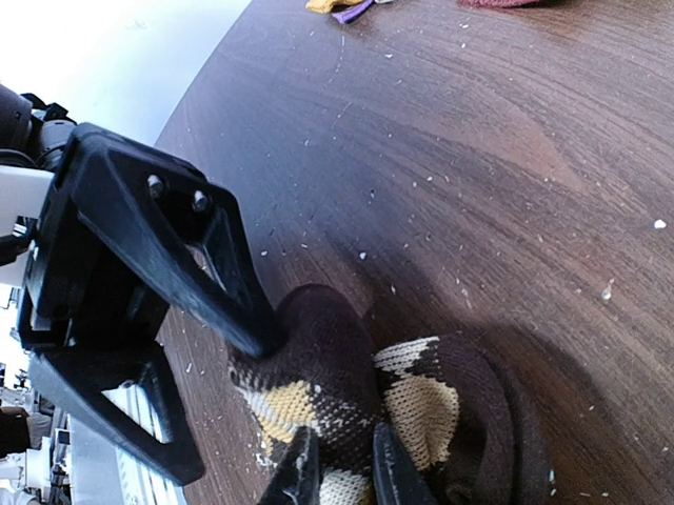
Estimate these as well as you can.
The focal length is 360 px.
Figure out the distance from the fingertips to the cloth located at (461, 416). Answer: 1.3in
